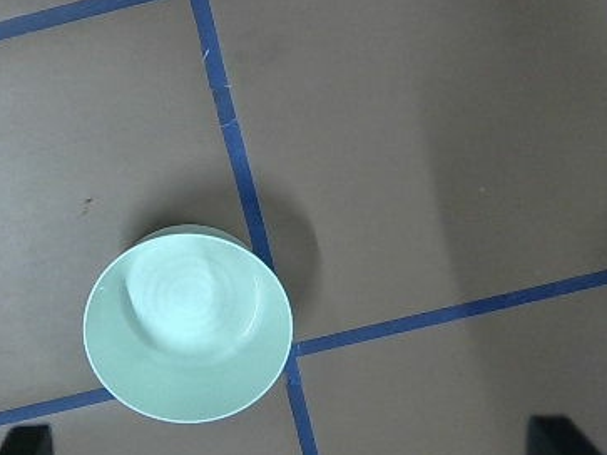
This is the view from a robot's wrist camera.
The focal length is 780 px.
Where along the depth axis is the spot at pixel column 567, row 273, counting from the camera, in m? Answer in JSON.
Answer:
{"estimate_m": 0.51}
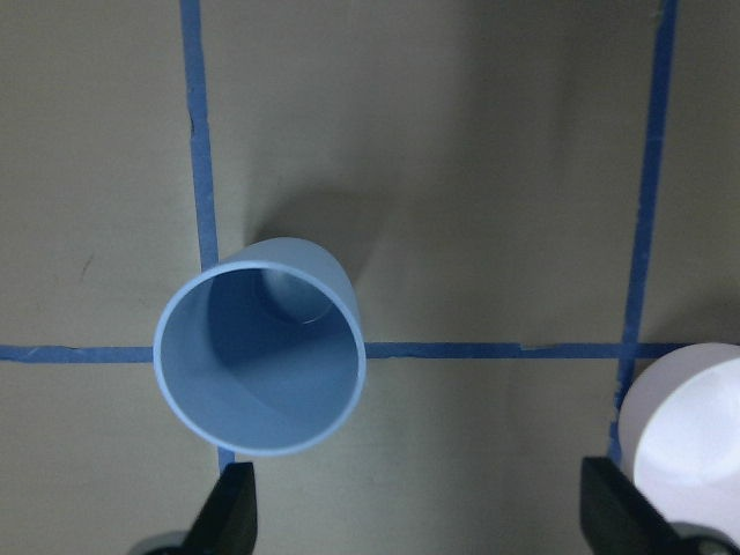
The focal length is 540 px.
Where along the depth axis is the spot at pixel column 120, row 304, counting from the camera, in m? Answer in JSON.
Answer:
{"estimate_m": 0.30}
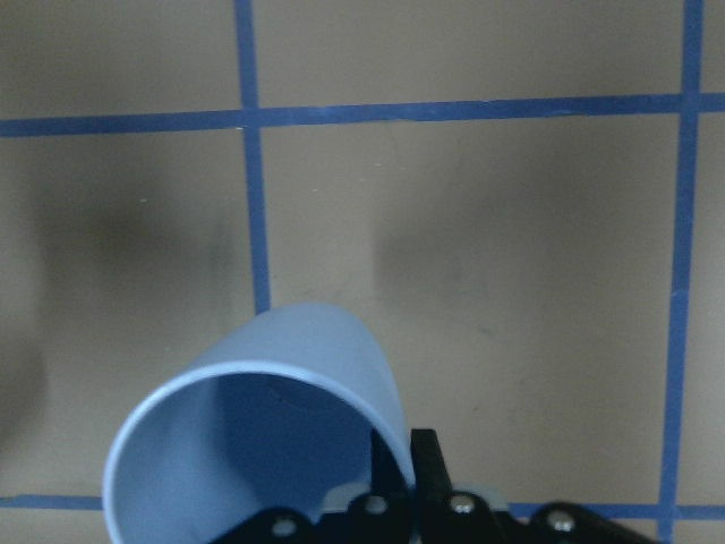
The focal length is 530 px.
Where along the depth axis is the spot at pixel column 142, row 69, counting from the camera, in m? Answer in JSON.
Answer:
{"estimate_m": 0.29}
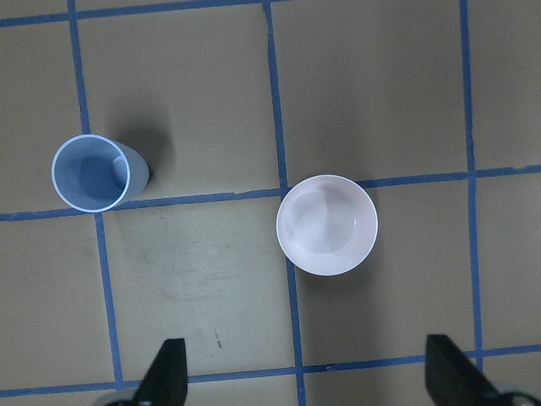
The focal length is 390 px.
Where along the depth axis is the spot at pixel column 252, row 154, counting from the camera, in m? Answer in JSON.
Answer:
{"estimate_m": 0.50}
